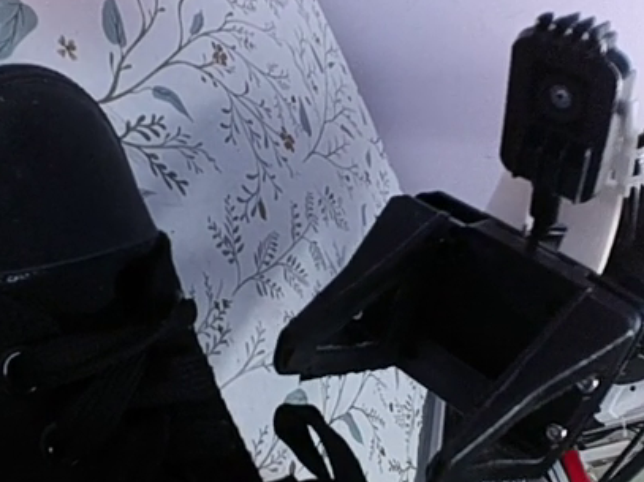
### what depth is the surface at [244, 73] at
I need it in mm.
roughly 313 millimeters

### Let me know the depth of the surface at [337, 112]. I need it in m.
roughly 0.470 meters

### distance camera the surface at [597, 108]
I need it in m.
roughly 0.138 meters

